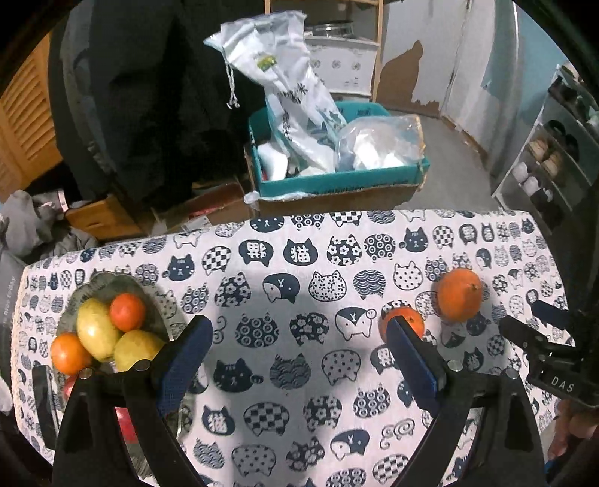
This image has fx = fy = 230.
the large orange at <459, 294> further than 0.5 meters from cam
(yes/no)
no
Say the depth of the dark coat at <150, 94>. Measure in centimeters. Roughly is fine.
roughly 27 centimeters
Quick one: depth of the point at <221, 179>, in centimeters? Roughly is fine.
roughly 65 centimeters
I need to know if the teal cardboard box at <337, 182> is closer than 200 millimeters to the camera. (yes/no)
no
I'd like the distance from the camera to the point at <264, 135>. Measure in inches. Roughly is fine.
roughly 19 inches
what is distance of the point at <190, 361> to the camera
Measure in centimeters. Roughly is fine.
roughly 8 centimeters
